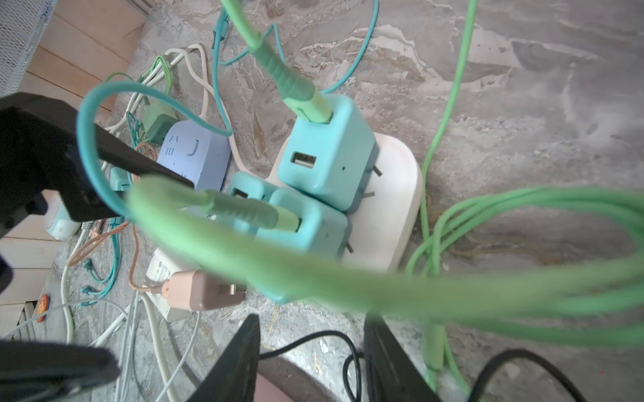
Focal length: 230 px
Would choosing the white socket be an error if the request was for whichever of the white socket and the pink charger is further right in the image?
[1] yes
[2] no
[2]
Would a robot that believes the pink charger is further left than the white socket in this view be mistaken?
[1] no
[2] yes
[1]
